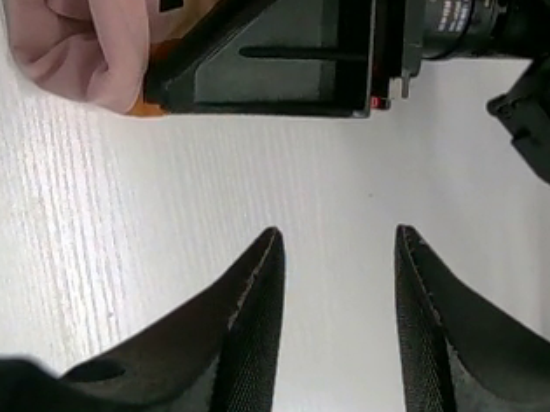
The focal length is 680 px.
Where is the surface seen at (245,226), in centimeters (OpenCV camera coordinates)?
(-1.4, 0.9, 34.0)

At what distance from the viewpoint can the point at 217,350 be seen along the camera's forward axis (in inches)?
3.35

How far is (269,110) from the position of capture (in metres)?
0.261

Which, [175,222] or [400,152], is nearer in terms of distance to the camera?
[175,222]

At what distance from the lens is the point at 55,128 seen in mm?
273

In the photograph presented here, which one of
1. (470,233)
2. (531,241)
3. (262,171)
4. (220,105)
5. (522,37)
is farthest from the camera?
(531,241)

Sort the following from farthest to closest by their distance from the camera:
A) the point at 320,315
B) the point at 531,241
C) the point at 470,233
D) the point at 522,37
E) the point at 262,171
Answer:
the point at 531,241
the point at 470,233
the point at 320,315
the point at 262,171
the point at 522,37

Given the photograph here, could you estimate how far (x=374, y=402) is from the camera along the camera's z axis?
16.85 inches

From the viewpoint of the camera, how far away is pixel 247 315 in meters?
0.100

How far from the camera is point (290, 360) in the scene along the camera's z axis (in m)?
0.374

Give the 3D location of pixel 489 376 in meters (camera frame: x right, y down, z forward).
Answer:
(0.023, 0.018, 0.072)

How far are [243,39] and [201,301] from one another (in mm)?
164

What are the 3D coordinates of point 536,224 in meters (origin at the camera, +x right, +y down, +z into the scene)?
(0.212, 0.015, 0.535)

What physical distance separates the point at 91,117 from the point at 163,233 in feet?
0.201

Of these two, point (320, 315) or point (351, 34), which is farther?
point (320, 315)

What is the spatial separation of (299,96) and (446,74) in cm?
19.9

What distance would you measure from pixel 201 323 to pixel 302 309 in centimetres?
28.4

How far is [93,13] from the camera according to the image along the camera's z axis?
24.2 cm

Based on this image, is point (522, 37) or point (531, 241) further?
point (531, 241)

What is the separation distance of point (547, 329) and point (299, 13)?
1.411ft

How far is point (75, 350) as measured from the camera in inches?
11.51

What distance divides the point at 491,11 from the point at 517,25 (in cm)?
1.9

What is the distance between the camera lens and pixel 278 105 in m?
0.261
